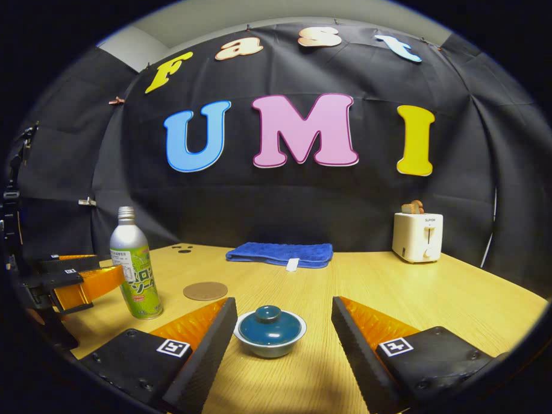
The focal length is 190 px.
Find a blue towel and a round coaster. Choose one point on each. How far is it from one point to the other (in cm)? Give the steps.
Blue towel: pixel (271, 253), depth: about 65.3 cm
Round coaster: pixel (203, 291), depth: about 35.8 cm
Difference in the image plane: about 13.2 cm
Depth difference = 65.3 - 35.8 = 29.5 cm
Distance = sqrt(difference in the image plane^2 + depth difference^2) = sqrt(13.2^2 + 29.5^2) = 32.3 cm
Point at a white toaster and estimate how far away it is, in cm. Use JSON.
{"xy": [418, 228], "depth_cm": 46.7}
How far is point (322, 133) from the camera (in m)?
0.607
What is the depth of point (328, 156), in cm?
63.1
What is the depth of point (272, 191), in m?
0.698
